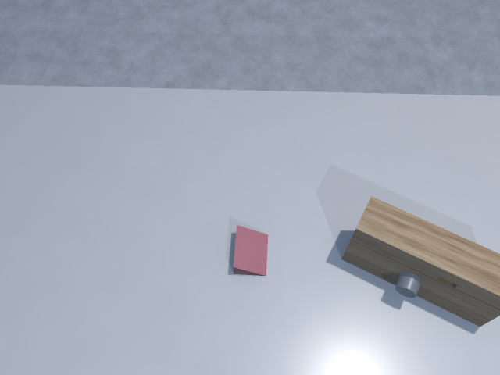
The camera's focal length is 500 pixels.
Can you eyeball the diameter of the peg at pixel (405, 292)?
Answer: Roughly 1.0 inches
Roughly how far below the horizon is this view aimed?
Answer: Roughly 61 degrees
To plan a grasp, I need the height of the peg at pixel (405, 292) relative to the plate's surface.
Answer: Roughly 0.8 inches
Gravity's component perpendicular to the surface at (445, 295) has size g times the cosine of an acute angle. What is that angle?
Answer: Roughly 90 degrees
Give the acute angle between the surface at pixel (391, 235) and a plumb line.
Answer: Roughly 90 degrees
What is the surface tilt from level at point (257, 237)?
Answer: Roughly 32 degrees
